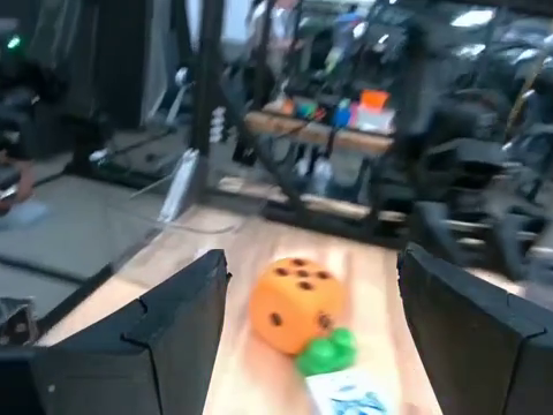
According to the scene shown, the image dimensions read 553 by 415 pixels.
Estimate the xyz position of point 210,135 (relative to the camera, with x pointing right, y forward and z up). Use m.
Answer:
(-0.120, 0.688, 0.131)

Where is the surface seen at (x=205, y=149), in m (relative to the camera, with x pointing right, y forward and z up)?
(-0.130, 0.695, 0.107)

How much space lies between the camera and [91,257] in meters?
0.520

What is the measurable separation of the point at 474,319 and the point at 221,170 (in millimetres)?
667

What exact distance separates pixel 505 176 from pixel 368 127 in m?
1.554

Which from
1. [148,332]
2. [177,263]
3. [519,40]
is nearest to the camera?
[148,332]

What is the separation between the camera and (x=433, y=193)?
388 millimetres

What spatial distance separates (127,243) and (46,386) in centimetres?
56.8

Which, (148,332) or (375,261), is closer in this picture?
(148,332)

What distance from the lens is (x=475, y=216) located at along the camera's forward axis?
1.264 ft

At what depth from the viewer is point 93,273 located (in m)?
0.490

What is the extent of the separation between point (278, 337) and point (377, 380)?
115 millimetres

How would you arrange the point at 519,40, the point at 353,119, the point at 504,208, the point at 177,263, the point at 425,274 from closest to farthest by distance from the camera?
1. the point at 425,274
2. the point at 504,208
3. the point at 177,263
4. the point at 353,119
5. the point at 519,40

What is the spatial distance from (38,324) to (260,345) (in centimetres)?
23.5

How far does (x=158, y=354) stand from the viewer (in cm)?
6.2

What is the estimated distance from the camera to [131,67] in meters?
3.787

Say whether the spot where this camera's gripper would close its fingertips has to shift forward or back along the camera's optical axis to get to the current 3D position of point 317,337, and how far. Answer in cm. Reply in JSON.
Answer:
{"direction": "forward", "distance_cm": 28.8}

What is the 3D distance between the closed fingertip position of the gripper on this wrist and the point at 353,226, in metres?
0.624

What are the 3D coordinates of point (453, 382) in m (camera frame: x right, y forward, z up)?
(0.037, 0.078, -0.037)

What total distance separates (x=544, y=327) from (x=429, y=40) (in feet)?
1.916

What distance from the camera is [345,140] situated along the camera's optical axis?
1.666 meters

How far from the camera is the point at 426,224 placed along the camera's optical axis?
36.4cm

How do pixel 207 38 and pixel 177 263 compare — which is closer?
pixel 177 263

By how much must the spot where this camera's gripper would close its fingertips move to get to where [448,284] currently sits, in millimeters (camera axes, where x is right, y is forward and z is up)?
(24, -30, 1)

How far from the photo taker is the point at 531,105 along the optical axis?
4093 mm

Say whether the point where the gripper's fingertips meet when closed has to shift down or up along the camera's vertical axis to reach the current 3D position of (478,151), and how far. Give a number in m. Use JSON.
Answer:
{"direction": "up", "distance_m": 0.074}

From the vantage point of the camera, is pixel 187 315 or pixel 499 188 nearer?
pixel 187 315
